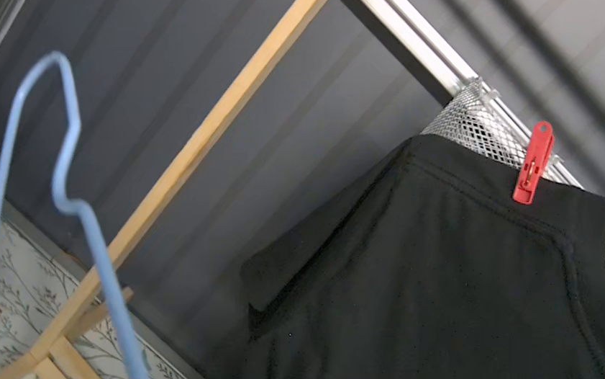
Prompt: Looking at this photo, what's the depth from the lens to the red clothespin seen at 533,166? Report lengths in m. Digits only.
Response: 0.330

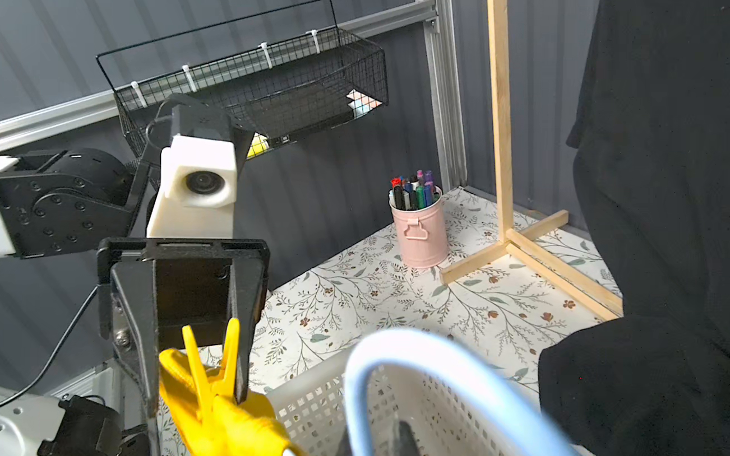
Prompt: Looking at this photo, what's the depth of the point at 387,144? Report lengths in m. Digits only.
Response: 0.814

